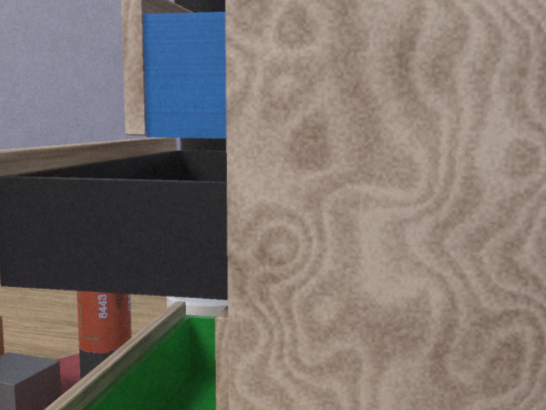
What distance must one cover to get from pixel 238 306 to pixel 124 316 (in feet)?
1.304

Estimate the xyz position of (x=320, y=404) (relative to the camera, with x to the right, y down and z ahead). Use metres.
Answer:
(0.027, 0.113, 0.345)

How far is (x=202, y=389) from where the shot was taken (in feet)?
2.192

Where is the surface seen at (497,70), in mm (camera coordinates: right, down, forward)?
(112, -67, 301)

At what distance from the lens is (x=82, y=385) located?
49.1 centimetres

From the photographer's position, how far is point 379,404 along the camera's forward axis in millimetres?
338

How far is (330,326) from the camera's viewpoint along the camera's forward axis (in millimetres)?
337

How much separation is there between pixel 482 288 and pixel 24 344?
0.704 meters

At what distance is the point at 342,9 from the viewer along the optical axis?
0.312 m

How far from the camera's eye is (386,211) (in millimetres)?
322

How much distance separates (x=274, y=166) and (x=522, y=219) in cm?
13.2

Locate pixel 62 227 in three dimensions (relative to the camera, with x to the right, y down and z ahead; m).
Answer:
(-0.129, 0.014, 0.378)

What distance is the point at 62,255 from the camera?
1.248ft

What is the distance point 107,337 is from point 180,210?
390mm

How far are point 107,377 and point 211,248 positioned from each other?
0.231 meters

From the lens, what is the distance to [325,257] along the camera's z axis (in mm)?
332

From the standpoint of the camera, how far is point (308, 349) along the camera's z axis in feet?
1.120
